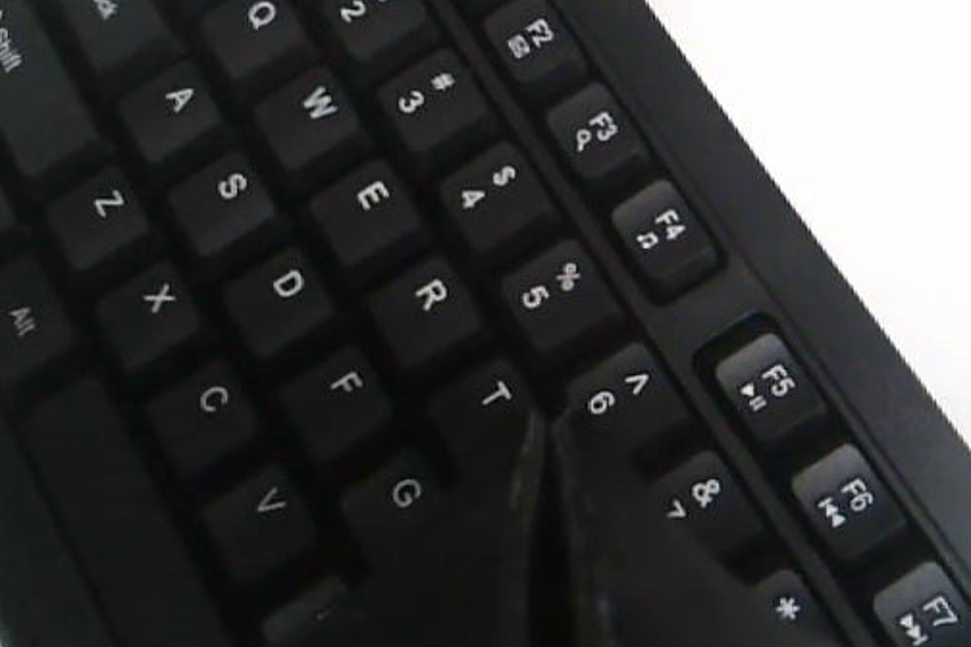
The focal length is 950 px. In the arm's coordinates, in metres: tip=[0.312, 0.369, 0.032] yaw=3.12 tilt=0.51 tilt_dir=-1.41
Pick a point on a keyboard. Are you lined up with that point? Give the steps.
Keyboard: at (324, 164)
Where the gripper would land: (555, 515)
Error right in the picture ≈ -0.038 m
Error up in the picture ≈ 0.053 m
Picture right, in the arm's axes = (cos(yaw), sin(yaw)) = (cos(3.12), sin(3.12)) = (-1.000, 0.022)
Picture up, in the arm's axes = (-sin(yaw), cos(yaw)) = (-0.022, -1.000)
Move = error right × picture right + error up × picture up = -0.038 × (-1.000, 0.022) + 0.053 × (-0.022, -1.000) = (0.037, -0.054) m
Target = tip + move = (0.312, 0.369) + (0.037, -0.054) = (0.349, 0.315) m
Length of the move = √(0.037² + (-0.054)²) = 0.065 m
Lined up (within 0.02 m)? 0.065 ≥ 0.02, so no
